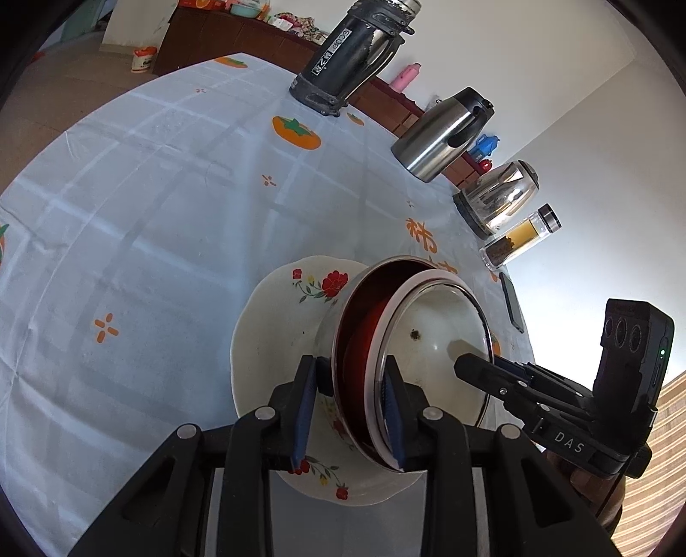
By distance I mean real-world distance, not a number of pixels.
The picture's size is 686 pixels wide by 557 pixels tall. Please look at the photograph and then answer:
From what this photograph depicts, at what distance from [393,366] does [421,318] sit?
3.07 inches

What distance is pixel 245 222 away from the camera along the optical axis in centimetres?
22.1

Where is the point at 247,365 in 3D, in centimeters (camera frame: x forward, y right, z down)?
(12.6, -5.1, 3.6)

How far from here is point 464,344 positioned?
0.557 feet

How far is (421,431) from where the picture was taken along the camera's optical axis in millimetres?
72

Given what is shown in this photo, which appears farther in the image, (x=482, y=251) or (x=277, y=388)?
(x=482, y=251)

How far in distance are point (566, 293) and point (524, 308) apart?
1.158 feet

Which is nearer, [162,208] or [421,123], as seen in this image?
[162,208]

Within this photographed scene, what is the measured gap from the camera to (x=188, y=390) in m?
0.136

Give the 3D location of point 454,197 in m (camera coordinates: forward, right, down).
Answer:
(0.666, 0.305, -0.276)

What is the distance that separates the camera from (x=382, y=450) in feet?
0.334

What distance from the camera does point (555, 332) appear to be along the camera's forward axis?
1299mm

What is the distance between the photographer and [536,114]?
167.3cm

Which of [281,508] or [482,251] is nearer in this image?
[281,508]

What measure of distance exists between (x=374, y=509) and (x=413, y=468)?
15.6 cm

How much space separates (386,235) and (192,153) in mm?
264

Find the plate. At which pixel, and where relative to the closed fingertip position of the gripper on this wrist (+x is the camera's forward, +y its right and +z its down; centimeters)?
[274, 325], offset (2.7, -4.4, -1.6)

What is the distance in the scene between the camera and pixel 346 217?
0.312 meters
